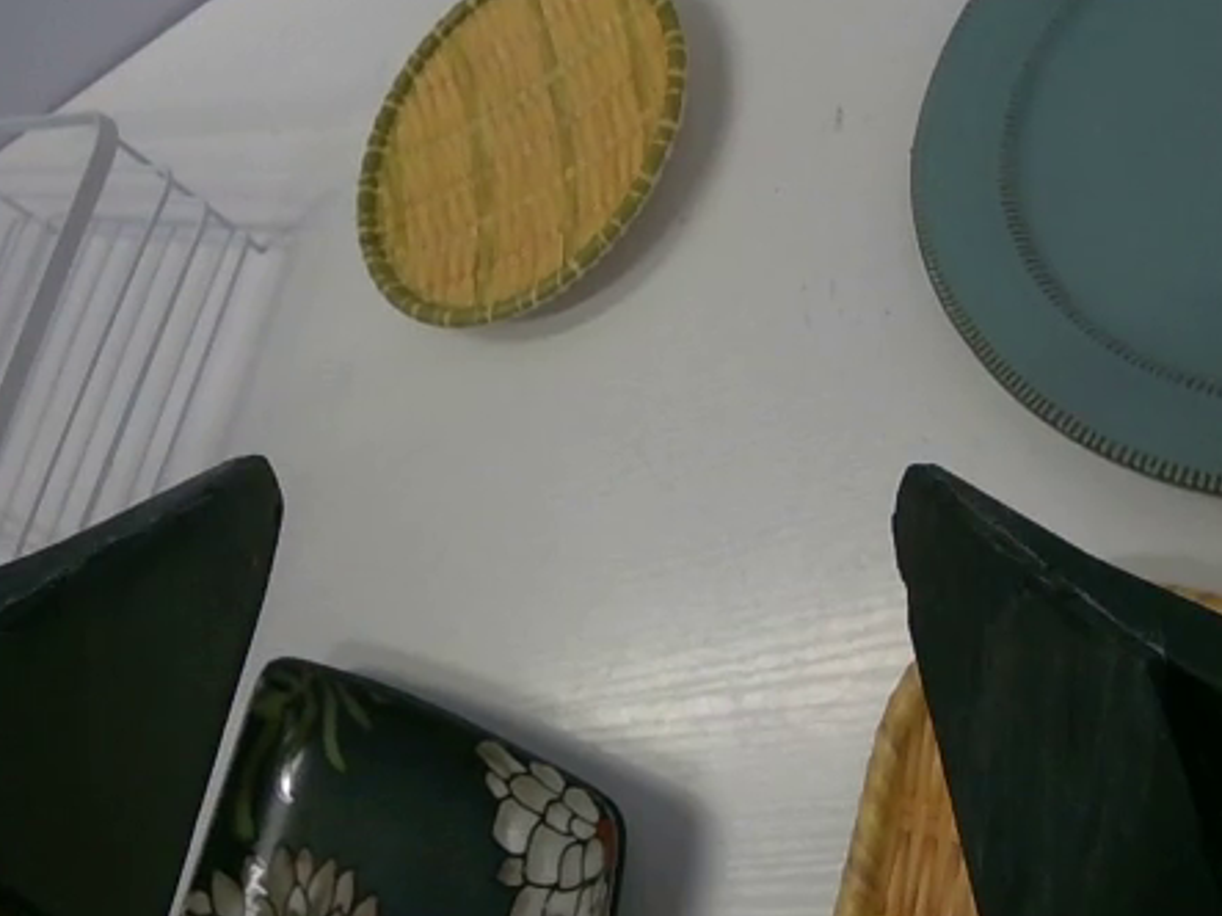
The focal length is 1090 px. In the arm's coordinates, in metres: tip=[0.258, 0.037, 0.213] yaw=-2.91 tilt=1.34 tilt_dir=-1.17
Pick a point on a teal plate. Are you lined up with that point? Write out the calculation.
Teal plate: pixel (1195, 161)
Spot straight below the gripper: (1028, 657)
Offset right in the picture ≈ 0.068 m
Offset up in the picture ≈ 0.133 m
Picture right, in the arm's axes = (cos(yaw), sin(yaw)) = (cos(-2.91), sin(-2.91)) = (-0.973, -0.230)
Picture up, in the arm's axes = (-sin(yaw), cos(yaw)) = (0.230, -0.973)
Move = offset right × picture right + offset up × picture up = 0.068 × (-0.973, -0.230) + 0.133 × (0.230, -0.973) = (-0.036, -0.145) m
Goal = tip + move = (0.258, 0.037) + (-0.036, -0.145) = (0.222, -0.108) m
Length of the move = √((-0.036)² + (-0.145)²) = 0.149 m
Lined up (within 0.02 m)? 0.149 ≥ 0.02, so no
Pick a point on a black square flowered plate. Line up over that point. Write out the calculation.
Black square flowered plate: pixel (398, 867)
Spot straight below the gripper: (1028, 657)
Offset right in the picture ≈ -0.229 m
Offset up in the picture ≈ -0.059 m
Picture right, in the arm's axes = (cos(yaw), sin(yaw)) = (cos(-2.91), sin(-2.91)) = (-0.973, -0.230)
Picture up, in the arm's axes = (-sin(yaw), cos(yaw)) = (0.230, -0.973)
Move = offset right × picture right + offset up × picture up = -0.229 × (-0.973, -0.230) + (-0.059) × (0.230, -0.973) = (0.209, 0.110) m
Goal = tip + move = (0.258, 0.037) + (0.209, 0.110) = (0.467, 0.147) m
Length of the move = √(0.209² + 0.110²) = 0.236 m
Already lined up (within 0.02 m)? 0.236 ≥ 0.02, so no
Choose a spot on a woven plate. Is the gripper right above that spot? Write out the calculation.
Woven plate: pixel (528, 122)
Spot straight below the gripper: (1028, 657)
Offset right in the picture ≈ -0.178 m
Offset up in the picture ≈ 0.239 m
Picture right, in the arm's axes = (cos(yaw), sin(yaw)) = (cos(-2.91), sin(-2.91)) = (-0.973, -0.230)
Picture up, in the arm's axes = (-sin(yaw), cos(yaw)) = (0.230, -0.973)
Move = offset right × picture right + offset up × picture up = -0.178 × (-0.973, -0.230) + 0.239 × (0.230, -0.973) = (0.228, -0.192) m
Goal = tip + move = (0.258, 0.037) + (0.228, -0.192) = (0.486, -0.155) m
Length of the move = √(0.228² + (-0.192)²) = 0.298 m
Lined up (within 0.02 m)? 0.298 ≥ 0.02, so no
